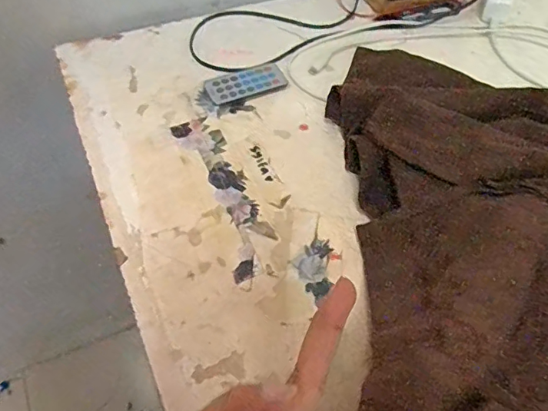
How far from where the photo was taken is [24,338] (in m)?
1.051

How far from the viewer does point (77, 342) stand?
1.086m

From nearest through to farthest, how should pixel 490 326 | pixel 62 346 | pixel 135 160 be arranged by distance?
pixel 490 326
pixel 135 160
pixel 62 346

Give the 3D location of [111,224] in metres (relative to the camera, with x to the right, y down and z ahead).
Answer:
(-0.141, 0.017, 0.434)

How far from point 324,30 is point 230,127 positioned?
18.9cm

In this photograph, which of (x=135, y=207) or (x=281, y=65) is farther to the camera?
(x=281, y=65)

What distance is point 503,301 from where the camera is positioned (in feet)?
1.236

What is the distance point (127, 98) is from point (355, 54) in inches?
10.03

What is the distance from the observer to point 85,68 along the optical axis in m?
0.527

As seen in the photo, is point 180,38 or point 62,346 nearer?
point 180,38

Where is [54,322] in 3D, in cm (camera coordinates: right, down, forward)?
(-46.2, 24.6, 106.7)

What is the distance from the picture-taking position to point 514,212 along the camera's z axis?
400 millimetres

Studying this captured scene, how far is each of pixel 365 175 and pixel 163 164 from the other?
0.188 metres

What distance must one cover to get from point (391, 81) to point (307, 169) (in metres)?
0.117

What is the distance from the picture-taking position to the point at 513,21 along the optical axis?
589mm

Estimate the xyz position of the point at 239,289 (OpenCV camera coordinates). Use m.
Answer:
(-0.028, 0.067, 0.402)

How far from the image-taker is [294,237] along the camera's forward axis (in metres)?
0.429

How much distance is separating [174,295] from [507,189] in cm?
28.5

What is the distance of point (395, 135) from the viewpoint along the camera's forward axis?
0.426 meters

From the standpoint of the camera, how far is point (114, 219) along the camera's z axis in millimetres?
436

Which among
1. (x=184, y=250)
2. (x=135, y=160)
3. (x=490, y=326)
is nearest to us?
(x=490, y=326)

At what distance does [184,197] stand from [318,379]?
0.259m

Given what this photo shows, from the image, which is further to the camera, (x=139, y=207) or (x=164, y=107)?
(x=164, y=107)
